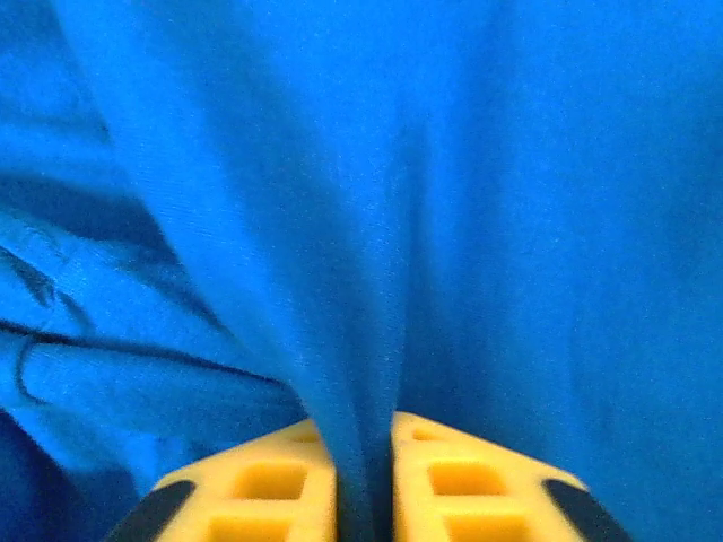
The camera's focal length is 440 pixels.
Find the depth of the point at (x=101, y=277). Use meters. 0.09
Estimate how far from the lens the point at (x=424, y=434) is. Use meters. 0.08
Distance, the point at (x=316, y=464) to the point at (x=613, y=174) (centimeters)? 10
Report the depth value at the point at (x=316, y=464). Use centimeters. 7
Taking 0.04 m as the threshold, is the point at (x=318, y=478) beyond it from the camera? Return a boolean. true
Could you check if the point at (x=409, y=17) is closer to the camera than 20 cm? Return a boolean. true
